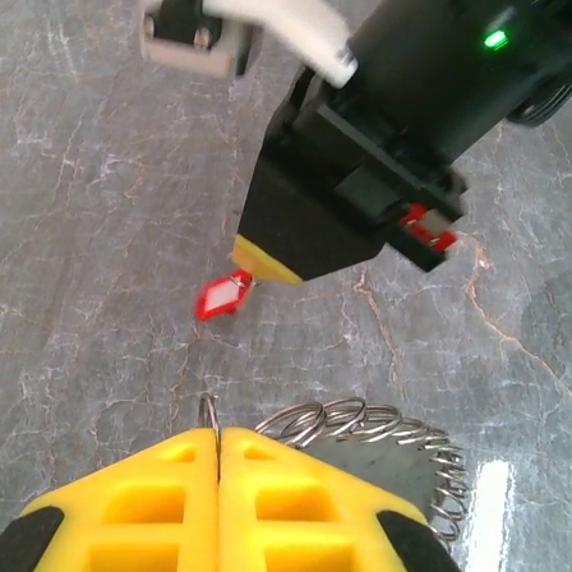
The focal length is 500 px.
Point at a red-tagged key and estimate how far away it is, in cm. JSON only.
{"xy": [222, 295], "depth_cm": 26.8}
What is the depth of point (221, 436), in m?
0.087
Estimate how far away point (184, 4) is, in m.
0.161
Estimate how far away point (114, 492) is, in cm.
7.0
